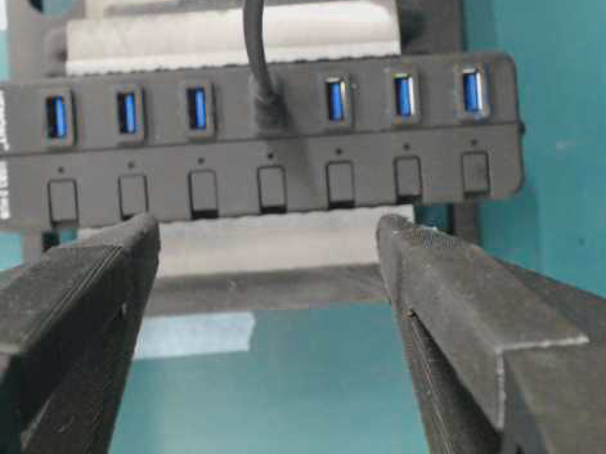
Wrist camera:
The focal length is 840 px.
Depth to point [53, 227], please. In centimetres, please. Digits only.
24.7
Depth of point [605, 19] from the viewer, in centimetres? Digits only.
31.0
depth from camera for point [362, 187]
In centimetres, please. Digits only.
25.1
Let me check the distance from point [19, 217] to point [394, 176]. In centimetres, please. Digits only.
11.2
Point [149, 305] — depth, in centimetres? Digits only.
25.4
